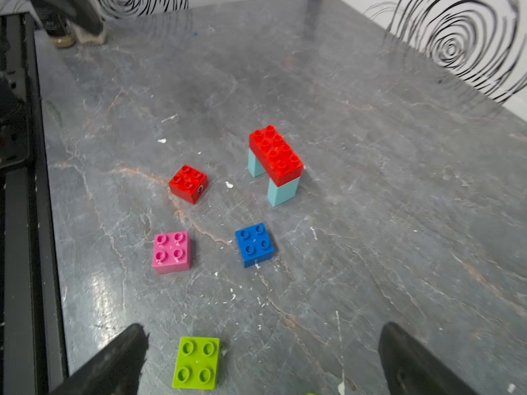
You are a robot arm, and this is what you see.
Prompt: Could you work out how far sideways the hand has to go to line up with the small blue brick at column 253, row 240?
Response: Left by 1.3 cm.

Prompt: Should the jaws be shifted right to match up with the pink brick at column 171, row 247?
A) Yes
B) No
Response: B) No

Prompt: How far to go forward till I'm level with the pink brick at column 171, row 247?
A) 12.7 cm
B) 6.1 cm
Response: A) 12.7 cm

Prompt: How far ahead of the fingertips is the small blue brick at column 253, row 240, measured along the gripper's pointing direction?
A) 3.8 cm
B) 9.0 cm
C) 13.9 cm
D) 5.9 cm
Response: C) 13.9 cm

